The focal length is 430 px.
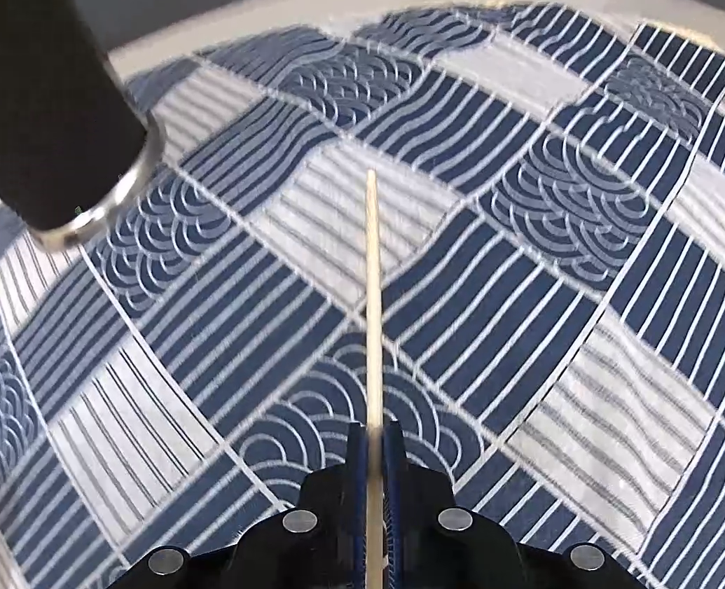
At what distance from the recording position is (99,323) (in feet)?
0.63

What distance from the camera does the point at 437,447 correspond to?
0.15 metres

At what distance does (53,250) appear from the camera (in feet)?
0.72

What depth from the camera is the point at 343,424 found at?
15.6cm

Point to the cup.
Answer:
(17, 96)

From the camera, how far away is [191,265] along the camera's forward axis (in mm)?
197

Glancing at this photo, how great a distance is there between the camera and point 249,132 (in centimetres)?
23.3

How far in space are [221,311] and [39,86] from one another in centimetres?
14.9

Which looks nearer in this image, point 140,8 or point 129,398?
point 129,398

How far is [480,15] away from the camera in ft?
0.85

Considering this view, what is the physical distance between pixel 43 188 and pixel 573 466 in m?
0.28

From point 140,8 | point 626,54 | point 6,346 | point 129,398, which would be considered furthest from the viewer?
point 140,8

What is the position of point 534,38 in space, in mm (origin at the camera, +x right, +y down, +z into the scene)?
(116, -178, 241)

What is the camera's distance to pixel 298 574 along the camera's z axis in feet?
0.22

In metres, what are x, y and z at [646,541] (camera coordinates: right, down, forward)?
(0.109, 0.091, 0.117)

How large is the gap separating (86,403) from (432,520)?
0.577ft

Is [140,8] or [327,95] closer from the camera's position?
[327,95]

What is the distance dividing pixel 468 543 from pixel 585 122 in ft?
0.74
